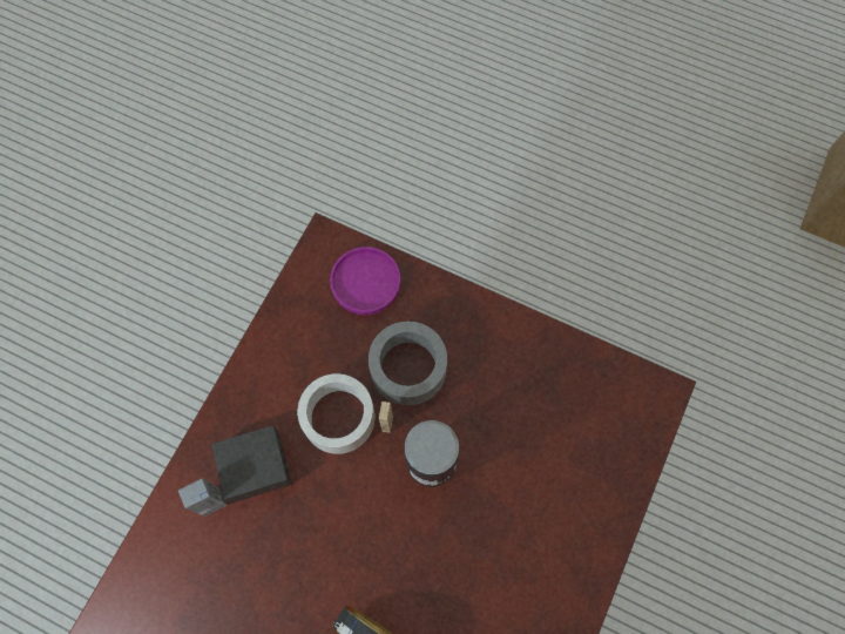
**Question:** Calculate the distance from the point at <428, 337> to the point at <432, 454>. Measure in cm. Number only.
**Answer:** 18.8

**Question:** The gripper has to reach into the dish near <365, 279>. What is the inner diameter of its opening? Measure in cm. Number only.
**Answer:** 9.4

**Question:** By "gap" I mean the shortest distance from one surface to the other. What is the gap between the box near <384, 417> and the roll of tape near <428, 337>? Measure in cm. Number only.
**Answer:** 1.9

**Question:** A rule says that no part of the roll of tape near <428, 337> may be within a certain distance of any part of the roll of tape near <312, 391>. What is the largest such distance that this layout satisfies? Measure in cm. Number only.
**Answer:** 1.6

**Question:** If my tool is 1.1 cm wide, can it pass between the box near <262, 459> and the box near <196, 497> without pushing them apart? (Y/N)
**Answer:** N.

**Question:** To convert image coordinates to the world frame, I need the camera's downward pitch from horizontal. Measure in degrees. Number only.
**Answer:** 71

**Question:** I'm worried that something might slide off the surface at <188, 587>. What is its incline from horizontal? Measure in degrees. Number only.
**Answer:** 0

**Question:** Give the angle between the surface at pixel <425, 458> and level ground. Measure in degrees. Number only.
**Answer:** 0

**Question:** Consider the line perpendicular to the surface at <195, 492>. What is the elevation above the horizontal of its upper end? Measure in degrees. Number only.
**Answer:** 90

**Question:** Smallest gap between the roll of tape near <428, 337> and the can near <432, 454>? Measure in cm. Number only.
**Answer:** 5.0

